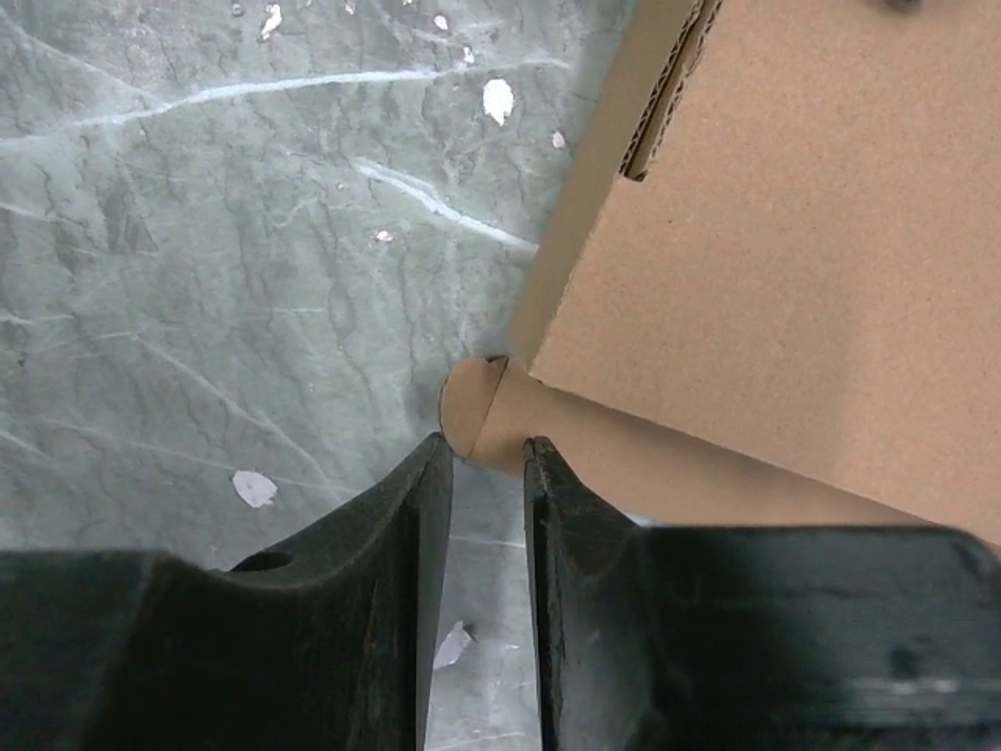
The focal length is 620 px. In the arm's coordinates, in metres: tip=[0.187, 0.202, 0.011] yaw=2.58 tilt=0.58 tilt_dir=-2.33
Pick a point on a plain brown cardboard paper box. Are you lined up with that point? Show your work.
Plain brown cardboard paper box: at (784, 298)
Spot straight below the gripper: (499, 440)
Error right in the picture ≈ 0.052 m
Error up in the picture ≈ 0.040 m
Picture right, in the arm's axes = (cos(yaw), sin(yaw)) = (cos(2.58), sin(2.58)) = (-0.846, 0.533)
Picture up, in the arm's axes = (-sin(yaw), cos(yaw)) = (-0.533, -0.846)
Move = error right × picture right + error up × picture up = 0.052 × (-0.846, 0.533) + 0.040 × (-0.533, -0.846) = (-0.065, -0.006) m
Target = tip + move = (0.187, 0.202) + (-0.065, -0.006) = (0.122, 0.196) m
Length of the move = √((-0.065)² + (-0.006)²) = 0.065 m
Lined up (within 0.02 m)? 0.065 ≥ 0.02, so no
